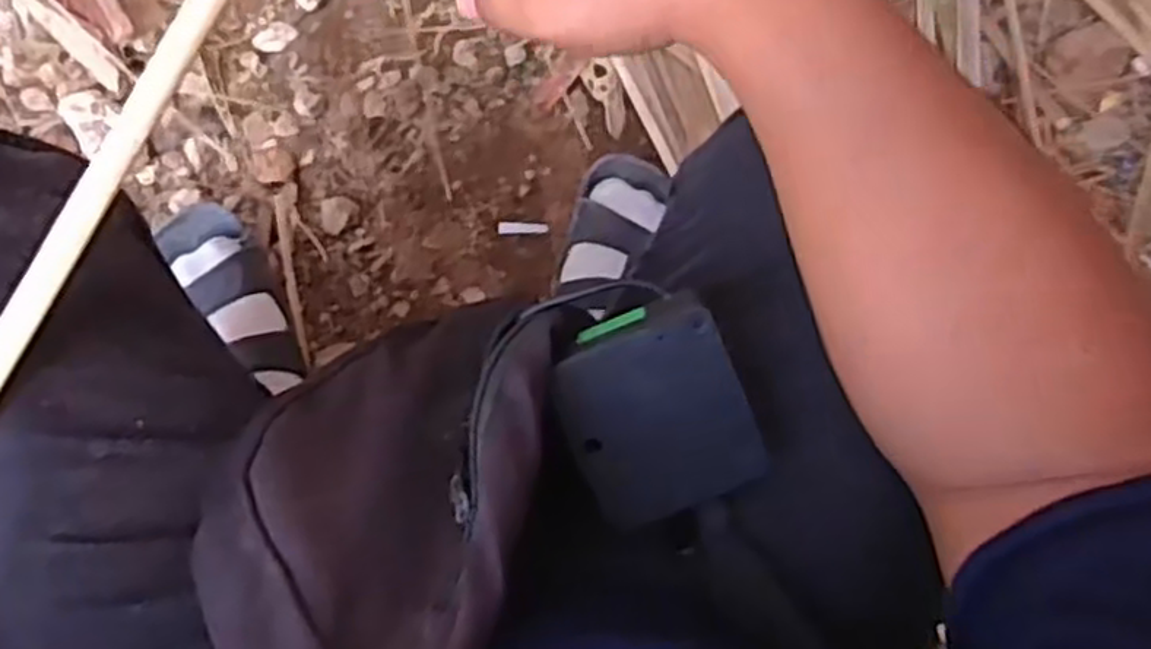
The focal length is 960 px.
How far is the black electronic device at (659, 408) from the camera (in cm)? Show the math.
Edge pixels: (615, 317), (695, 507)
Actual span ≈ 8.2 cm
Apparent span = √((695 - 615)² + (507 - 317)²) = 206 px
Depth = focal length · actual span / apparent span = 960 · 8.2 / 206 = 38.2 cm
